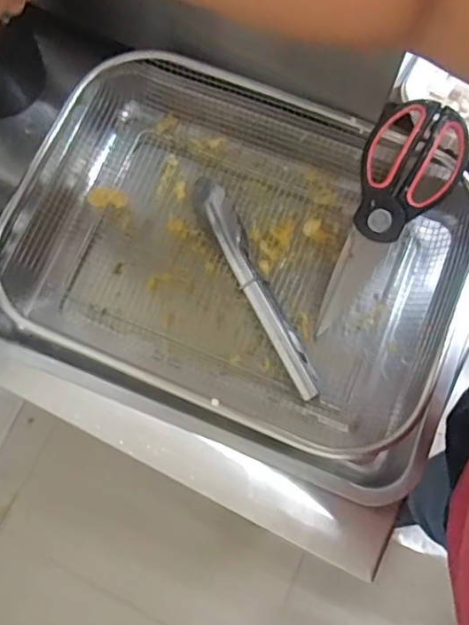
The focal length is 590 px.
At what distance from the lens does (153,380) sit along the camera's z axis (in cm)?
44.9

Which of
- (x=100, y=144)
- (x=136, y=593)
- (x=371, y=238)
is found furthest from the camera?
(x=136, y=593)

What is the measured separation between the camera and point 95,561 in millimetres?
1222

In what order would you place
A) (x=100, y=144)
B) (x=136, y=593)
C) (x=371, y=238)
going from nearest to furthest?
(x=371, y=238) < (x=100, y=144) < (x=136, y=593)

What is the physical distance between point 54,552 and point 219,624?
367mm

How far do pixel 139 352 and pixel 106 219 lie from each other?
0.428ft

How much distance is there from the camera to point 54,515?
4.052ft

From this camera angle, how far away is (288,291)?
0.526 meters

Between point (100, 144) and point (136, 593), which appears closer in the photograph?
point (100, 144)

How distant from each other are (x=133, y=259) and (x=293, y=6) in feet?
1.003

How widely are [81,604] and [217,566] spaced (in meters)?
0.287

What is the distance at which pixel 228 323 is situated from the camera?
532 mm

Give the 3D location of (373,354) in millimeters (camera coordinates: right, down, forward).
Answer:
(123, 37, 517)

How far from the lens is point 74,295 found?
53.6cm

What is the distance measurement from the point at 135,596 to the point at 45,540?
0.216 metres

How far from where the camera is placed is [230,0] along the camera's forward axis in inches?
11.51

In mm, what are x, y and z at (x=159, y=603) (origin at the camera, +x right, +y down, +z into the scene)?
(-154, 596, 1206)

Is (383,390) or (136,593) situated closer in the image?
(383,390)

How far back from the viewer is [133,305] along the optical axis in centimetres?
53.3

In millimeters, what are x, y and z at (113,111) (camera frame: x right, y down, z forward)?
(-116, -194, 565)

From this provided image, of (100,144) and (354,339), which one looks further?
(100,144)

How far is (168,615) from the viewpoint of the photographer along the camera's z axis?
3.918 ft

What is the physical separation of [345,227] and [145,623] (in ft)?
3.260
